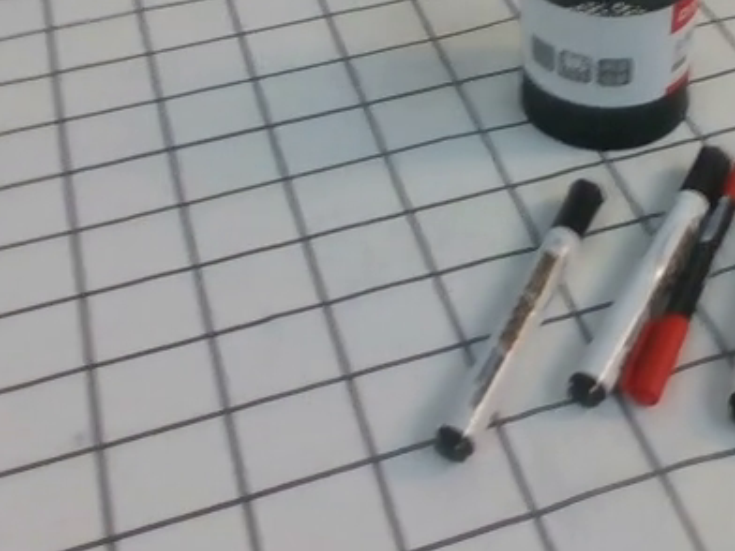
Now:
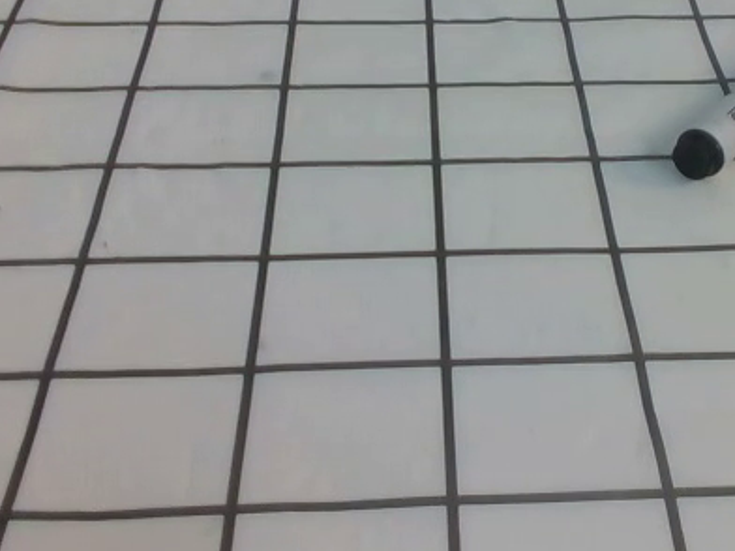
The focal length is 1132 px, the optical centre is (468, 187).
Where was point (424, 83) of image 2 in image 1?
[219, 410]
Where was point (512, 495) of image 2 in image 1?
out of view
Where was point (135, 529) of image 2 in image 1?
out of view
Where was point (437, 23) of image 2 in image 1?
[218, 334]
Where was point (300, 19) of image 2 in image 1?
[97, 361]
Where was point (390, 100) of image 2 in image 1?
[194, 437]
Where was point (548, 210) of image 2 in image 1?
[346, 527]
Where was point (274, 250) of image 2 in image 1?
out of view
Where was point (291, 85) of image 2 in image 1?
[104, 443]
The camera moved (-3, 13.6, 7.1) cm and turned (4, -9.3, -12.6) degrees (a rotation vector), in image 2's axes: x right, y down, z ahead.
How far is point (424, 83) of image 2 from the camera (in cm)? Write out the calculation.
Match in image 1: (219, 410)
Lens distortion: small
Corrected for the turn = (219, 410) rotated by (-4, 9.3, 12.6) degrees = (353, 447)
Disparity in y = 447 − 83 = 364 px
Pixels from centre = 447 − 187 = 260 px
Depth = (focal length × move down − pixels from centre × move ahead) / disparity = (1132 × 13.6 − 260 × 7.1) / 364 = (15395.2 − 1846) / 364 = 13549.2 / 364 = 37.2 cm
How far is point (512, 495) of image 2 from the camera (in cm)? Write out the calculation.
Match in image 1: out of view, so can't triangulate
Depth ≈ 25.4 cm
